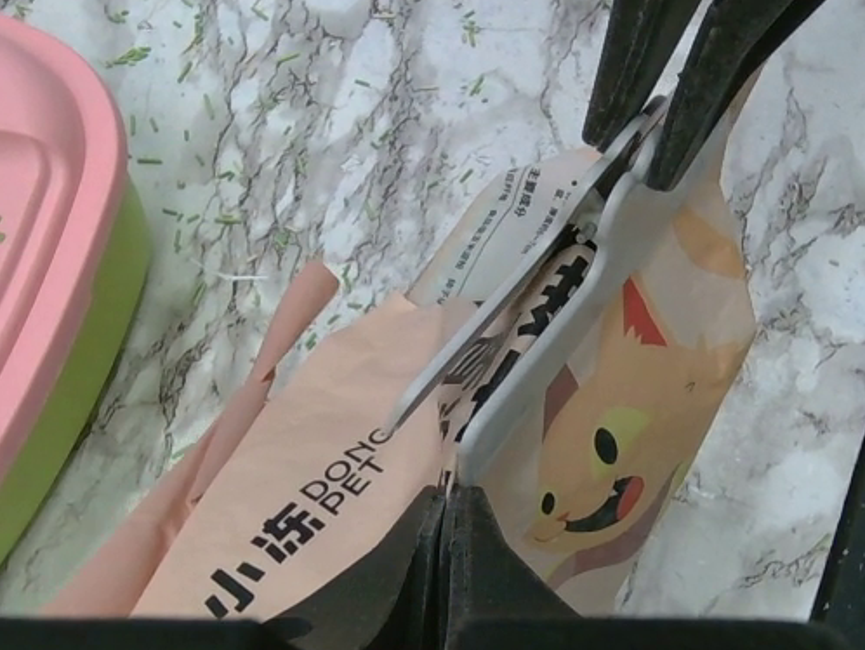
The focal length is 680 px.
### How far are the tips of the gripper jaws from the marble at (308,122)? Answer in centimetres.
Around 27.5 centimetres to the marble at (308,122).

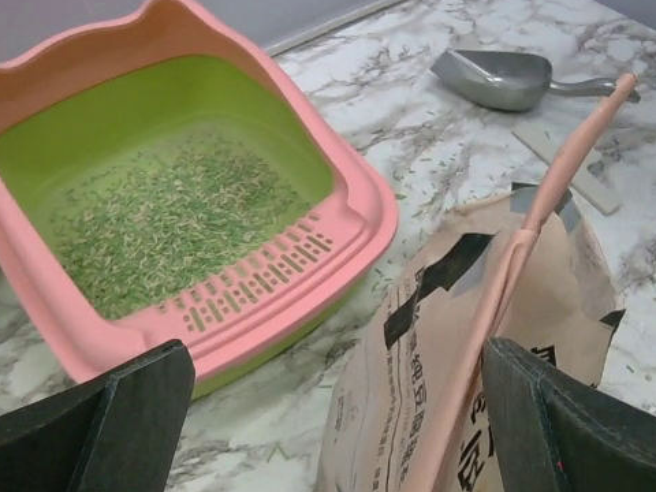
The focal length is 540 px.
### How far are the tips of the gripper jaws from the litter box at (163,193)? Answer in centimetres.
Around 43.7 centimetres to the litter box at (163,193).

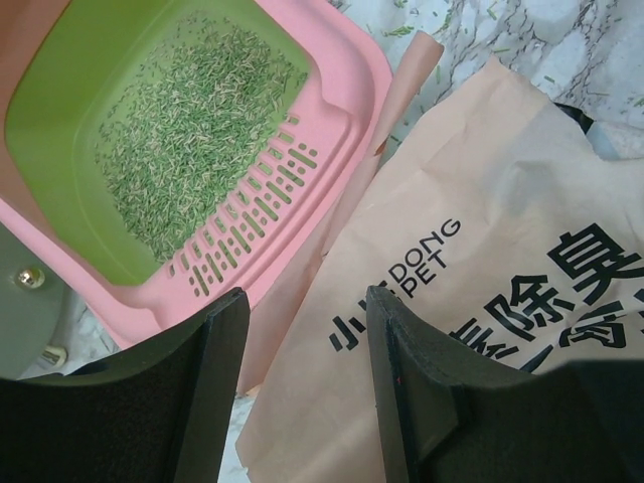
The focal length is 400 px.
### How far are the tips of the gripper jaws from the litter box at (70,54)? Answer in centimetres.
Around 41.6 centimetres to the litter box at (70,54).

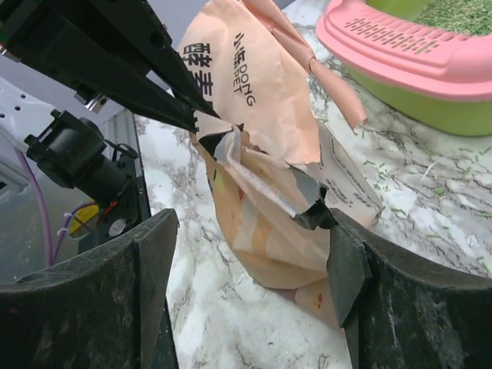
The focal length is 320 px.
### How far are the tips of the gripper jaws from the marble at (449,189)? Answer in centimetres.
Around 22.2 centimetres to the marble at (449,189).

